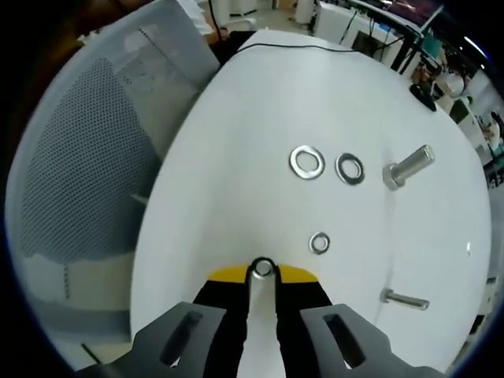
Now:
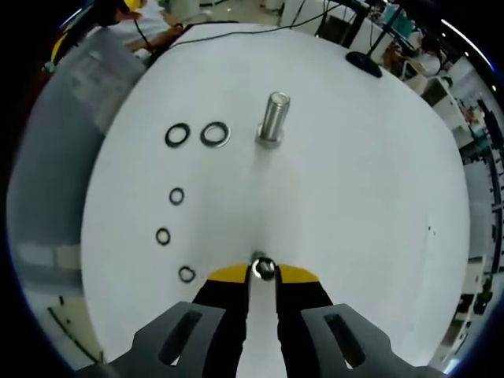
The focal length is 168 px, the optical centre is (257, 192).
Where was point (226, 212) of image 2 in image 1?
[367, 257]
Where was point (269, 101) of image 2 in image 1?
[421, 153]
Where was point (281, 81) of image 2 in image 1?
[382, 115]
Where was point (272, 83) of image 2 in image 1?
[376, 116]
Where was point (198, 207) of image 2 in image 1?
[343, 254]
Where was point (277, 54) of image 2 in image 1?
[365, 82]
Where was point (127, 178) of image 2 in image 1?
[231, 211]
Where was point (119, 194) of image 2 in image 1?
[216, 233]
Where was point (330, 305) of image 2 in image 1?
on the gripper
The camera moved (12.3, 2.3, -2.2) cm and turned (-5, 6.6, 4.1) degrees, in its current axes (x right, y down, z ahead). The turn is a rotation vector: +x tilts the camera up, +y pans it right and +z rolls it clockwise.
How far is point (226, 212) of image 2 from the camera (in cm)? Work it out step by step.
Same point in image 1: (367, 257)
Lens distortion: too large to triangulate
Depth ≈ 16.2 cm
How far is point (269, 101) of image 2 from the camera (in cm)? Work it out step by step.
Same point in image 1: (421, 153)
Lens distortion: too large to triangulate
Depth ≈ 12.7 cm
